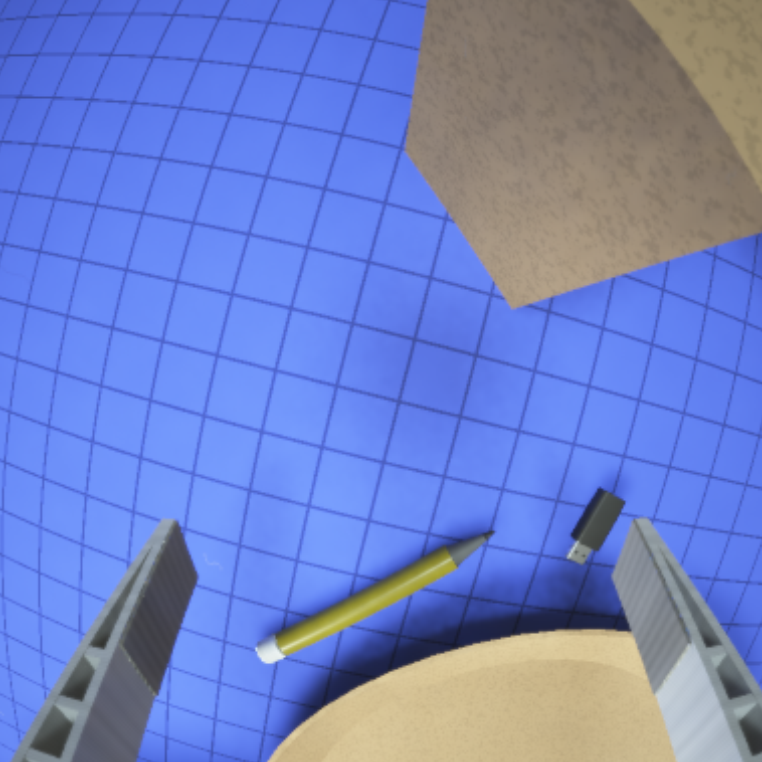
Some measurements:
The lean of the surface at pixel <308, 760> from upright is 54°.
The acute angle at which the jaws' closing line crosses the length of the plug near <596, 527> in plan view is 61°.
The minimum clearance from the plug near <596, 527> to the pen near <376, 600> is 2.8 cm.
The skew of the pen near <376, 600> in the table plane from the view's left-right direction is 30°.
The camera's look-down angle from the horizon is 87°.
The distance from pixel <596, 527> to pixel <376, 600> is 7.9 cm.
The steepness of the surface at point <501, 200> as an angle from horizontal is 90°.
